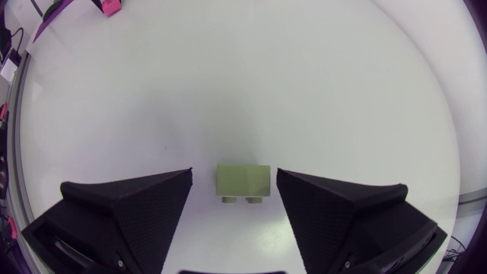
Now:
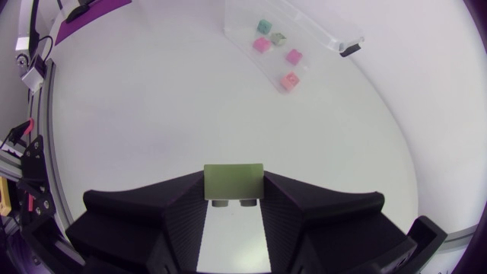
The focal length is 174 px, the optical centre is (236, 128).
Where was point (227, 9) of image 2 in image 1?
out of view
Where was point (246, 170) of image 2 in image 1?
moved
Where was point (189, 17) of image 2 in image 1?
out of view
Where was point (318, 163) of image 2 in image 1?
[321, 60]
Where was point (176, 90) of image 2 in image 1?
[117, 18]
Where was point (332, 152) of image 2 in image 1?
[341, 50]
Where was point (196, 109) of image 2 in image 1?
[134, 24]
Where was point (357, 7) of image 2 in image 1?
out of view
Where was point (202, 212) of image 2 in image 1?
on the gripper
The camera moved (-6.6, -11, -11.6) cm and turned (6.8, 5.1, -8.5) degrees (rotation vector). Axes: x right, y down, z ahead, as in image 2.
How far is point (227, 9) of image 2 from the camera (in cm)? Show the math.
Match in image 1: out of view, so can't triangulate
Depth by eye: about 32.3 cm
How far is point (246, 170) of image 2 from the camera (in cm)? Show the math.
Match in image 1: it moved, so can't triangulate
Depth by eye: about 8.9 cm
